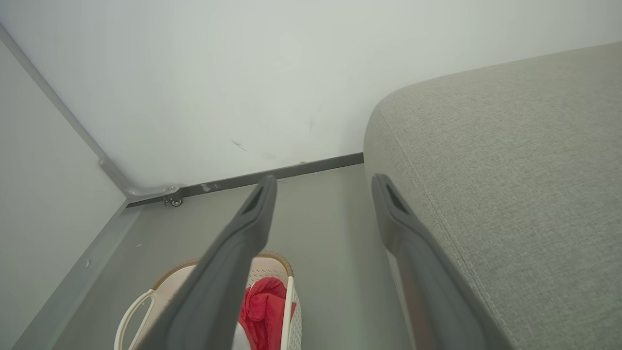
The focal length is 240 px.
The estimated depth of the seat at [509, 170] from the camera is 0.227 metres.
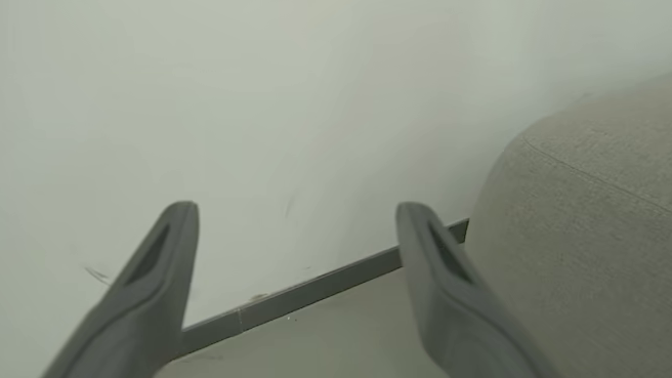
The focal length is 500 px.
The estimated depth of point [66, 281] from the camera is 0.610 metres.
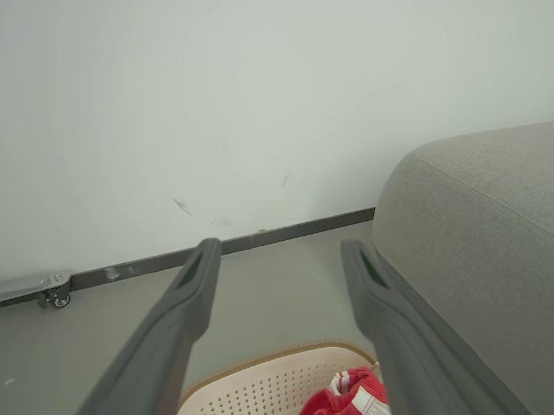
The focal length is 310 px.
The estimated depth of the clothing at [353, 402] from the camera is 0.307 metres.
